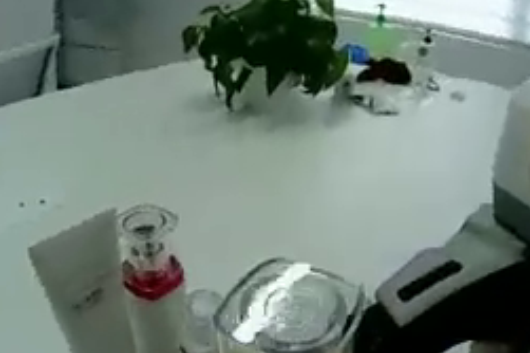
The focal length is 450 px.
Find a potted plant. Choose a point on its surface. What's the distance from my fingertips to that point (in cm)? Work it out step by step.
Where the fingertips would meet: at (278, 351), depth ≈ 12.4 cm
Potted plant: at (279, 36), depth ≈ 94.5 cm
Forward = object depth - fingertip depth = 94.5 - 12.4 = 82.1 cm
Right of the fingertips ≈ -1.3 cm
Down from the fingertips ≈ -36.0 cm
Straight-line distance = √(forward² + right² + down²) = √(82.1² + (-1.3)² + (-36.0)²) = 89.7 cm
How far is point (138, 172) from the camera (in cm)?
73.3
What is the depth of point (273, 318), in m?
0.09
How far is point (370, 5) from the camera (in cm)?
238.2
